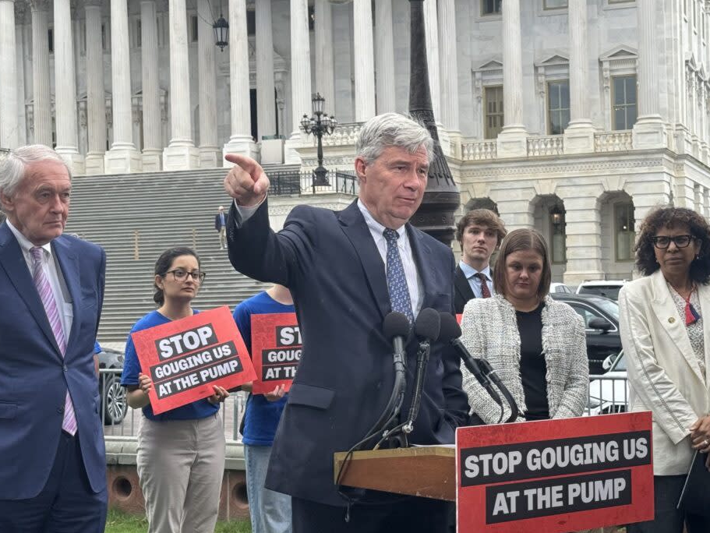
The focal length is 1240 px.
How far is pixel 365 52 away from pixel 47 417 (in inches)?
1780

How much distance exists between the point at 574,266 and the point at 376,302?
47.1 meters

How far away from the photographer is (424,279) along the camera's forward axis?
515cm

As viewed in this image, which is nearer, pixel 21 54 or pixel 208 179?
pixel 208 179

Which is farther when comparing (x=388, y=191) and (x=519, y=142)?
(x=519, y=142)

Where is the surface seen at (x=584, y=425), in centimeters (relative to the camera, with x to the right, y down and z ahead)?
(83, 58, 449)

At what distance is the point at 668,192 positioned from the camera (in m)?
50.3

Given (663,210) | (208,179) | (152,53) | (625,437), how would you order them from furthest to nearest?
(152,53)
(208,179)
(663,210)
(625,437)

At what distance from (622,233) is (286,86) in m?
17.2

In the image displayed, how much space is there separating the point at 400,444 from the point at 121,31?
51269mm

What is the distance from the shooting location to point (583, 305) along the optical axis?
22.3 metres

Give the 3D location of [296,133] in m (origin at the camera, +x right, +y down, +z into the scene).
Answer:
(-2.39, -5.44, 50.59)

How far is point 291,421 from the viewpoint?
481 cm

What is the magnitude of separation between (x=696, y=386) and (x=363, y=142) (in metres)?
2.65

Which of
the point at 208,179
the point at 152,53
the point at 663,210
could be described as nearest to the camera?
the point at 663,210

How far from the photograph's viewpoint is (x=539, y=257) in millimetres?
6783

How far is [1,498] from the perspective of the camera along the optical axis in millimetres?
5152

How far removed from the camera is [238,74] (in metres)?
51.3

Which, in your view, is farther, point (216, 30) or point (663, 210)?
point (216, 30)

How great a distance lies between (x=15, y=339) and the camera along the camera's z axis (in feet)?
17.2

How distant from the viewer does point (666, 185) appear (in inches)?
1968

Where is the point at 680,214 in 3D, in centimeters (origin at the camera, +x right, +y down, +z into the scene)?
(179, -29, 679)

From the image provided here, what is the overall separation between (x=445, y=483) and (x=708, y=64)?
6361 centimetres
